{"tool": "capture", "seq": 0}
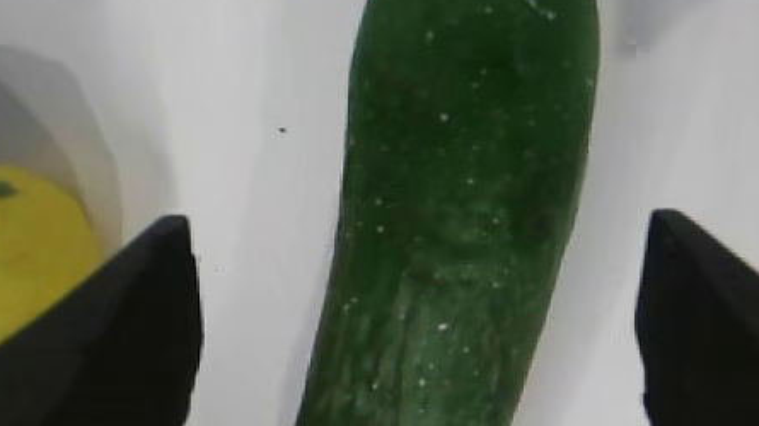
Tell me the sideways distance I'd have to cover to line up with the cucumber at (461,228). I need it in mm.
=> 8 mm to the right
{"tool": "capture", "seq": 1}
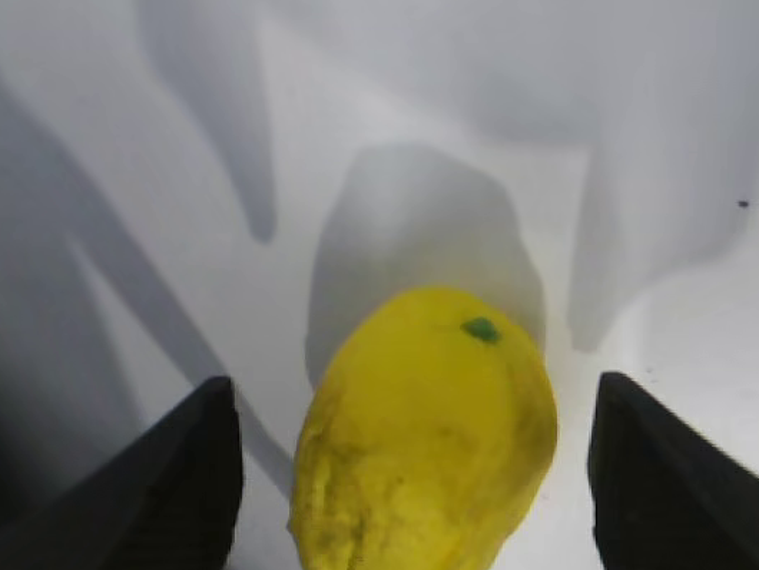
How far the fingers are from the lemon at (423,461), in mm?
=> About 7 mm
